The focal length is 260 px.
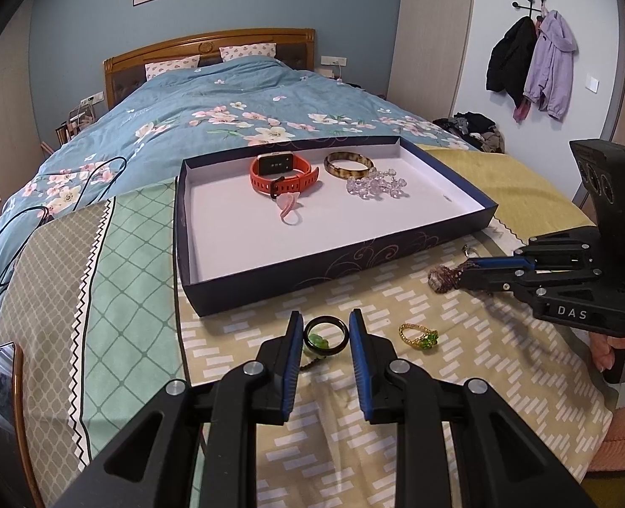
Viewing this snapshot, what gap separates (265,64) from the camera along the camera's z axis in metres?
1.450

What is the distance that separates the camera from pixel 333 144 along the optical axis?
313 mm

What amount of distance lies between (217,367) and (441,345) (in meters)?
0.139

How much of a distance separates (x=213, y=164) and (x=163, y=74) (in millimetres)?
1820

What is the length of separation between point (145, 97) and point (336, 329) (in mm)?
1692

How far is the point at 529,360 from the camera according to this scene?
0.430 ft

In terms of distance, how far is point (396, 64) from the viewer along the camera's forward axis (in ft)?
6.509

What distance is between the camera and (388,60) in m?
2.012

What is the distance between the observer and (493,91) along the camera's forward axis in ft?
3.774

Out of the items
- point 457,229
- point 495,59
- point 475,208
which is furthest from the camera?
point 495,59

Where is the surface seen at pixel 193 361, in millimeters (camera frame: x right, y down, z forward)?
(-70, 63, 132)

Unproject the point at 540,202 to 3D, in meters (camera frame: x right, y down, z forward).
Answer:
(0.391, -0.088, 0.311)

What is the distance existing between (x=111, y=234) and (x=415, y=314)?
284 mm

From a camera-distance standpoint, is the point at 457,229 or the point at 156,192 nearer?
the point at 457,229

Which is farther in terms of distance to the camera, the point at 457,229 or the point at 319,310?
the point at 457,229

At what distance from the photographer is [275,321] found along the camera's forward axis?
6.22 inches

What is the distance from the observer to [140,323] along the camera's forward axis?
14.3 centimetres

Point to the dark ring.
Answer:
[326,337]
